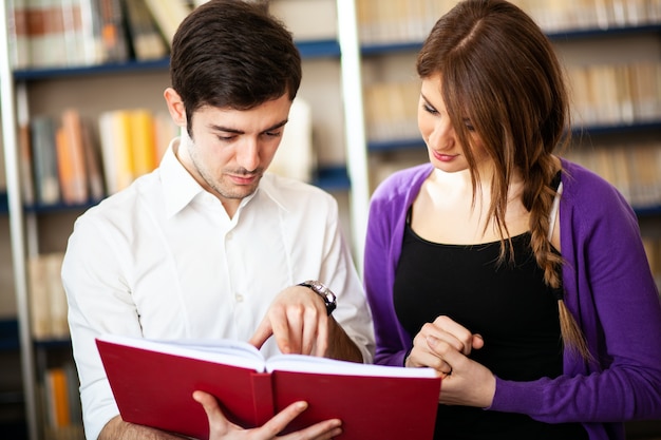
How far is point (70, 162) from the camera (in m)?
3.07
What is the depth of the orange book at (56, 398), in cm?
314.5
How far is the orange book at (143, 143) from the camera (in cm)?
307.8
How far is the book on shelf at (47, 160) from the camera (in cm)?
307.2
